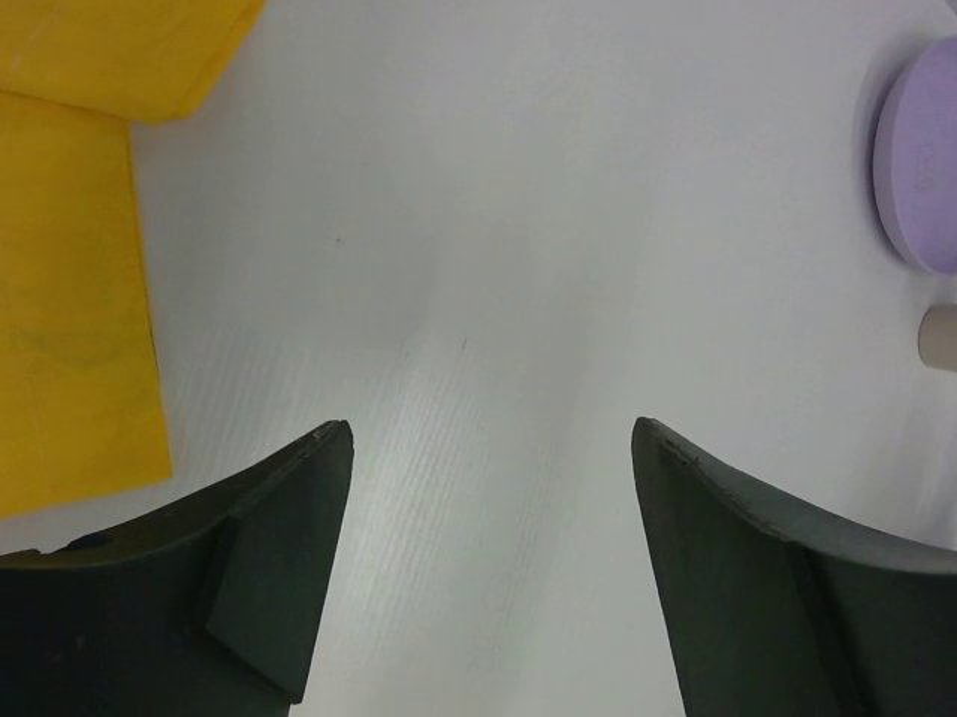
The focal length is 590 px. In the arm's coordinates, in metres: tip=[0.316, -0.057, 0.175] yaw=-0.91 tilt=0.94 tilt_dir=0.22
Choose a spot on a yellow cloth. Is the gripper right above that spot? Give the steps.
Yellow cloth: pixel (81, 404)
Where the gripper would land: (334, 385)
Offset right in the image ~ -0.104 m
Offset up in the image ~ -0.002 m
Image right, in the arm's axes = (cos(yaw), sin(yaw)) = (cos(-0.91), sin(-0.91)) = (0.614, -0.790)
Image up, in the arm's axes = (-sin(yaw), cos(yaw)) = (0.790, 0.614)
Move = offset right * image right + offset up * image up = -0.104 * (0.614, -0.790) + (-0.002) * (0.790, 0.614) = (-0.065, 0.081) m
Goal = tip + move = (0.316, -0.057) + (-0.065, 0.081) = (0.251, 0.024) m
Distance to move = sqrt((-0.065)**2 + 0.081**2) = 0.104 m
Lined up (within 0.02 m)? 0.104 >= 0.02, so no
